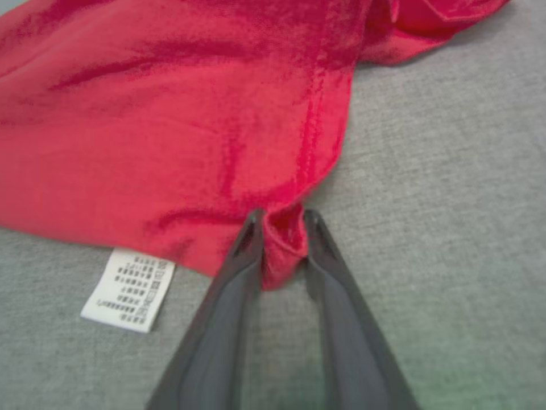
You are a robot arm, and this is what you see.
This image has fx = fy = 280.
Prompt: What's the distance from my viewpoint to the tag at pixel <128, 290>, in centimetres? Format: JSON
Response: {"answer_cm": 9.3}

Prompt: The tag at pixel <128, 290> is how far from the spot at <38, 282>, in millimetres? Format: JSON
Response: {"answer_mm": 39}

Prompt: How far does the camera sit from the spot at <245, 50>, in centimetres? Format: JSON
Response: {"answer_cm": 11.4}

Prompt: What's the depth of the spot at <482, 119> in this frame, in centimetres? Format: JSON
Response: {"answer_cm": 9.3}

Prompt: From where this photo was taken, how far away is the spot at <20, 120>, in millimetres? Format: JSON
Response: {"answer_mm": 126}

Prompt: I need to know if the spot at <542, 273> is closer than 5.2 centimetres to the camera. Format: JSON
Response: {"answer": false}

